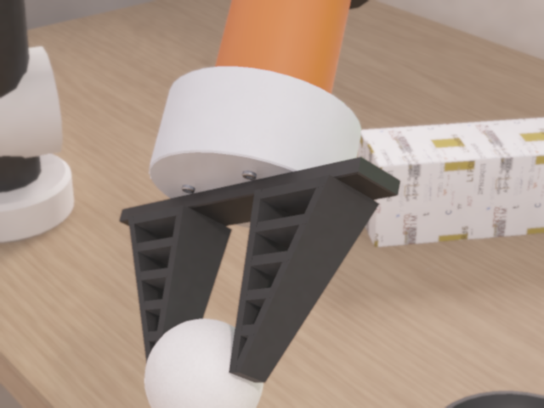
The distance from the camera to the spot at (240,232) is 880 mm.
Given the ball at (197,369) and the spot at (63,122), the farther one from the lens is the spot at (63,122).
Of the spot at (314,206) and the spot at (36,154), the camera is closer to the spot at (314,206).
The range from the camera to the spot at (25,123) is 837 mm.
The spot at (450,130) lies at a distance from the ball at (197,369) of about 571 mm.
